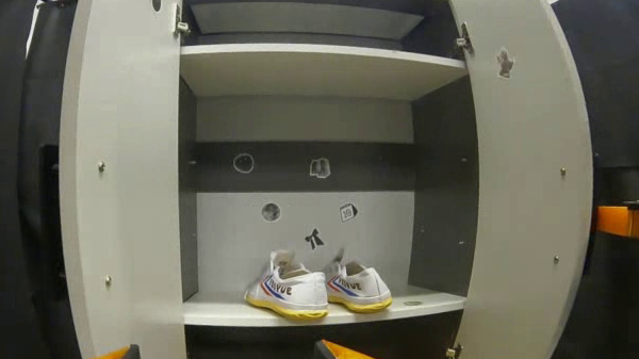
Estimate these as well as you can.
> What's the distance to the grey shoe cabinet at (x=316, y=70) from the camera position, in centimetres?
60.1 centimetres
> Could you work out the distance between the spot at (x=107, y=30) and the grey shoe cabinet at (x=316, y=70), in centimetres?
42.8 centimetres
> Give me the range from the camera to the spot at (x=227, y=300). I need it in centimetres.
60.4 centimetres
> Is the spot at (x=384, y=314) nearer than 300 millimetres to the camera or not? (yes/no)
no
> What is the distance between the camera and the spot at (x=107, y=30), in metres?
0.214 metres
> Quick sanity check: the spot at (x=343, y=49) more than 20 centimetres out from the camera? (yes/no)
yes
